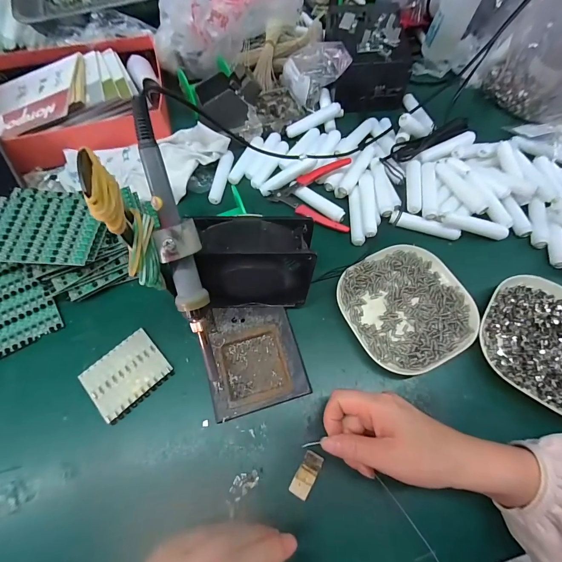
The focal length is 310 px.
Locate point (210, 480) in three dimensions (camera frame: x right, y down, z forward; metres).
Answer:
(-0.068, 0.192, 0.294)

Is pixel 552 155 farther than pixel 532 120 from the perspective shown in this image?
No

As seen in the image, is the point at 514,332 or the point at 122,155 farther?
the point at 122,155

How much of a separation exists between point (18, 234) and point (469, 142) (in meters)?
0.583

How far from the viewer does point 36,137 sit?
41.9cm

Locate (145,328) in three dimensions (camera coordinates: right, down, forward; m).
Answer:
(-0.157, 0.056, 0.355)

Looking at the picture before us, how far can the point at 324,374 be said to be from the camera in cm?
34.2

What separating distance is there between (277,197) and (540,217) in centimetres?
35.1

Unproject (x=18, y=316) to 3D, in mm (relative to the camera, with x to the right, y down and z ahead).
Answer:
(-306, 41, 358)

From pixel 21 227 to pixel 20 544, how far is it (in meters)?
0.304

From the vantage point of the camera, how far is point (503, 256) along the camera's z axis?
400mm

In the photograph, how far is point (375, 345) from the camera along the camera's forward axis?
1.129 ft

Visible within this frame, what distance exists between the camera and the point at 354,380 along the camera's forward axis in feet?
1.108

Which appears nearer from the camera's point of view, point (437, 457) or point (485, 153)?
point (437, 457)

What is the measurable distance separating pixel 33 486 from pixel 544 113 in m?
0.819

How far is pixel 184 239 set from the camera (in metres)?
0.196

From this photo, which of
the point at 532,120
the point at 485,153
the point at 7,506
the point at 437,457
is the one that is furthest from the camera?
the point at 532,120

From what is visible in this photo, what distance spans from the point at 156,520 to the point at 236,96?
0.505 m

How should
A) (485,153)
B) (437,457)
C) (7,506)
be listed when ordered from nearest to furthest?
1. (437,457)
2. (7,506)
3. (485,153)

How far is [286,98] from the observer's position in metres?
0.512

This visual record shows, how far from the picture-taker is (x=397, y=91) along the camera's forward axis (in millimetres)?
491

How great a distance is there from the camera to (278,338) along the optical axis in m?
0.343

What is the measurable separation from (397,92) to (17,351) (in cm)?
63.3
